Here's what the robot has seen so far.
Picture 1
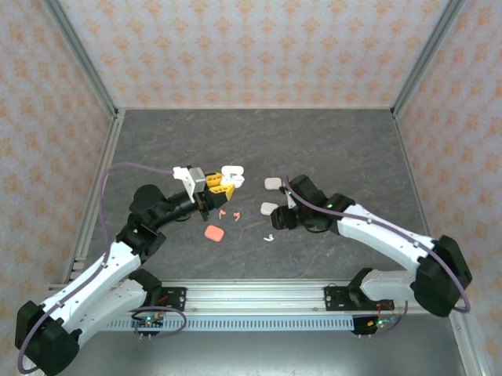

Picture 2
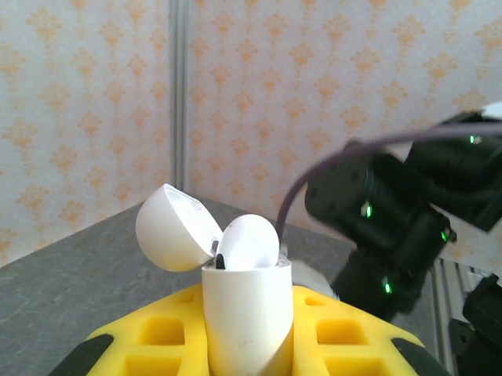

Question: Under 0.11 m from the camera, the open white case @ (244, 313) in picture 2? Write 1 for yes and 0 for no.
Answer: 1

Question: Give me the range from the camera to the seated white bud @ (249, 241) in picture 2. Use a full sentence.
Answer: The seated white bud @ (249, 241) in picture 2 sits 0.071 m from the camera.

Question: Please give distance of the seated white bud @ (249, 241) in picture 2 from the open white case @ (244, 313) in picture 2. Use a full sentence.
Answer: The segment joining the seated white bud @ (249, 241) in picture 2 and the open white case @ (244, 313) in picture 2 has a length of 0.016 m.

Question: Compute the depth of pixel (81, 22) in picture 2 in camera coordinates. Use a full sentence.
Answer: Pixel (81, 22) in picture 2 sits 0.600 m from the camera.

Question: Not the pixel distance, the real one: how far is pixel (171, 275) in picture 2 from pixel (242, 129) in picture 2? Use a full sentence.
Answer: A string stretched from pixel (171, 275) in picture 2 to pixel (242, 129) in picture 2 would measure 0.435 m.

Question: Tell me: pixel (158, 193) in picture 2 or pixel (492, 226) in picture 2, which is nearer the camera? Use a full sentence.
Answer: Pixel (158, 193) in picture 2 and pixel (492, 226) in picture 2 differ in depth, and the closer of them is pixel (158, 193) in picture 2.

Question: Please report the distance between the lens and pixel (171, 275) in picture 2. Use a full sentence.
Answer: The estimated depth of pixel (171, 275) in picture 2 from the camera is 0.568 m.

